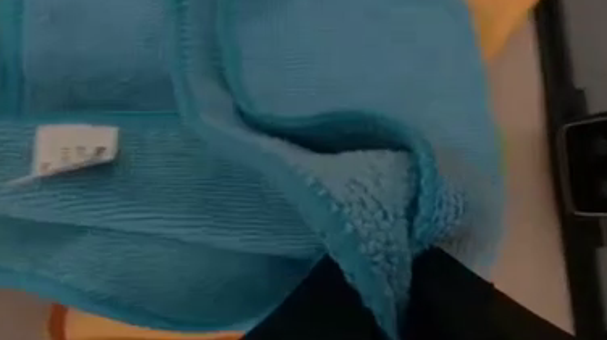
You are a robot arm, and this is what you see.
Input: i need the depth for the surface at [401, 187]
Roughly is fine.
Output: About 9 cm.
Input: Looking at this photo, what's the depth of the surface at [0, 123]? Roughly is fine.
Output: I'd estimate 15 cm.
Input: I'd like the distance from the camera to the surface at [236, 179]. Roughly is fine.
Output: Looks like 14 cm.
